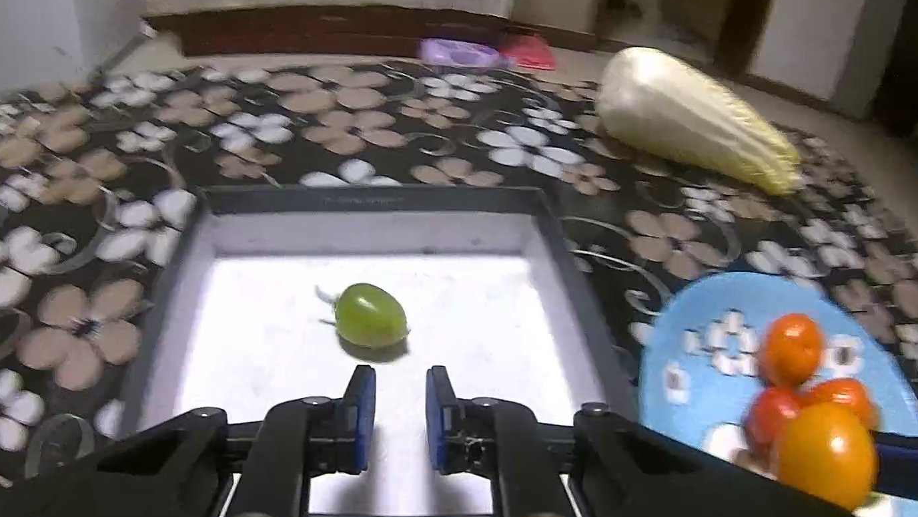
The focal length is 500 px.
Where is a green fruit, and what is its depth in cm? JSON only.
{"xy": [371, 320], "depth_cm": 20.6}
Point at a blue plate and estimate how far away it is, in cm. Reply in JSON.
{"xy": [701, 380], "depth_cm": 21.0}
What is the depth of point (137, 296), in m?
0.23
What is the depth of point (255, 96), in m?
0.40
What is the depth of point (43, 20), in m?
1.22
